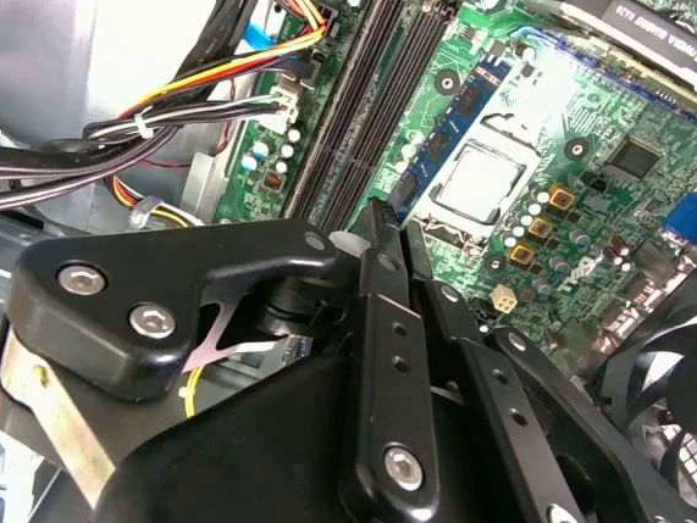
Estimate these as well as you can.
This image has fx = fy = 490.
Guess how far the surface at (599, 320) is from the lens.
0.295 m
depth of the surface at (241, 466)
0.063 m
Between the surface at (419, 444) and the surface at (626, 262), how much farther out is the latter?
0.204 m
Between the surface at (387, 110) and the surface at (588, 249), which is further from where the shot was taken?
the surface at (588, 249)
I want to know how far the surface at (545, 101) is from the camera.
0.232 m
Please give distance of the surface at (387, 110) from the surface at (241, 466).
0.201 m
